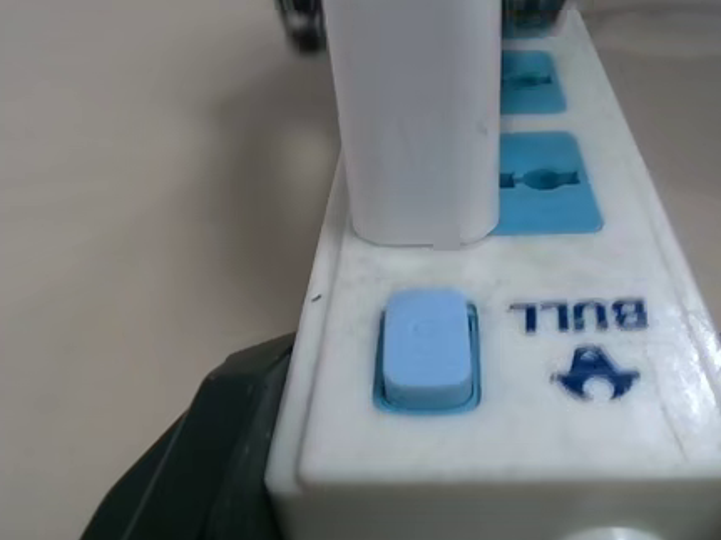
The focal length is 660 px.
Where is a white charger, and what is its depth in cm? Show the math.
Location: (410, 71)
Endpoints: (333, 76), (501, 76)
Span in the image = 501 - 333 = 168 px
Physical span: about 2.1 cm
Depth = focal length * physical span / span in the image = 660 * 2.1 / 168 = 8.2 cm
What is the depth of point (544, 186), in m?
0.112
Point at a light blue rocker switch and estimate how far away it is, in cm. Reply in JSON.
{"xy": [427, 350], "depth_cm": 7.8}
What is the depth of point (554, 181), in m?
0.111
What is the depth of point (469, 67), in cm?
8.0
